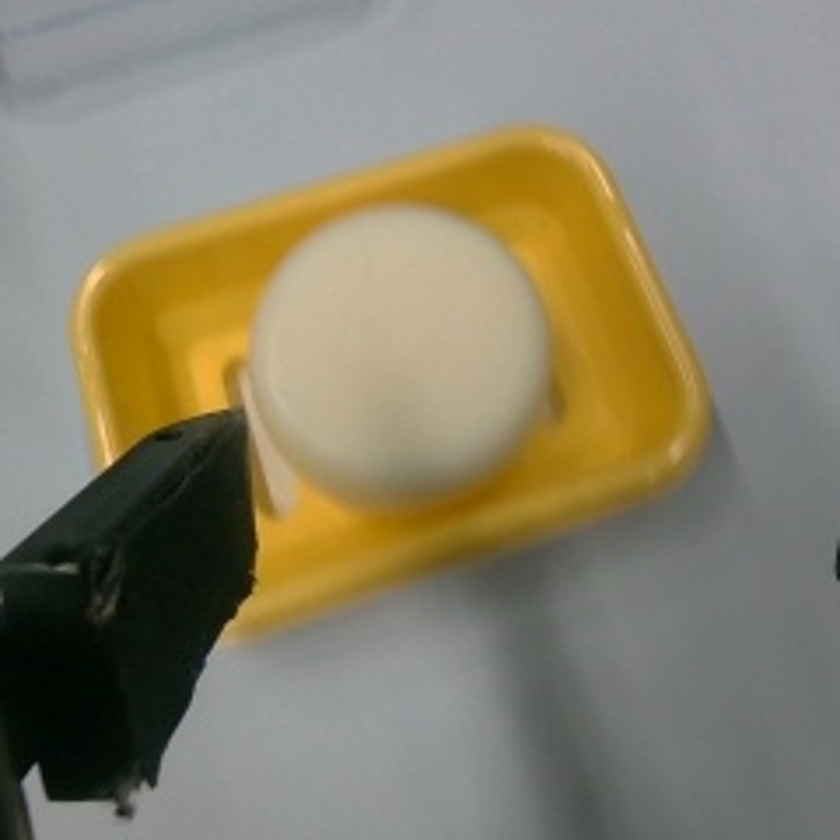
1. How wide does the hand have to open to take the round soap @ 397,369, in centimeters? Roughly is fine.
6 cm
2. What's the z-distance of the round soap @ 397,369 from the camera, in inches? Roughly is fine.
6 in
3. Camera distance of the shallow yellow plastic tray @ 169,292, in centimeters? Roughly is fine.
18 cm
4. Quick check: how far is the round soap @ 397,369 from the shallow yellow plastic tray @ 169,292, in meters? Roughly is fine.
0.07 m
